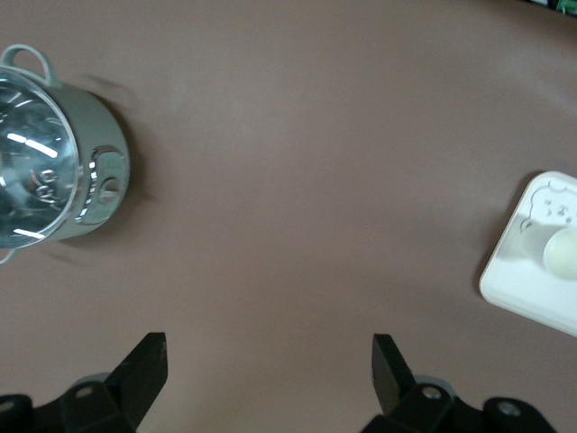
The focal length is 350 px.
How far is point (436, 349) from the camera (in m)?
0.590
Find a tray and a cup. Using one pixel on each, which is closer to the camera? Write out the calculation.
Tray: at (527, 292), depth ≈ 55.4 cm
Cup: at (560, 251), depth ≈ 46.6 cm
Comparison: 46.6 < 55.4
Closer: cup
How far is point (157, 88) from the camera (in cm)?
56.2
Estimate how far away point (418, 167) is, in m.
0.546
